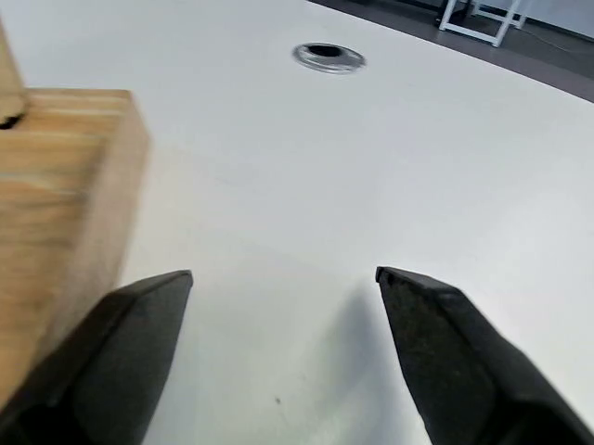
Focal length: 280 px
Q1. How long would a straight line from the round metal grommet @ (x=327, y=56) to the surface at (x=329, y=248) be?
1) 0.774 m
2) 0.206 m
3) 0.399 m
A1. 2

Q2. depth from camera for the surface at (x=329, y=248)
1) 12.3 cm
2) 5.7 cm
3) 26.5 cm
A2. 1

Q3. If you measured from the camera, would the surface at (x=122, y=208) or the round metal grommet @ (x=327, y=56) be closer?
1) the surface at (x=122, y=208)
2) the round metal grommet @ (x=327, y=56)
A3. 1

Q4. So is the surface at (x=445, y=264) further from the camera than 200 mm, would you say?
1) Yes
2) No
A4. 2

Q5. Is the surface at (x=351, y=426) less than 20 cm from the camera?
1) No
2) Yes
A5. 2

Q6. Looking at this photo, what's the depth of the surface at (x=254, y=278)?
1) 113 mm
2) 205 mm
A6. 1

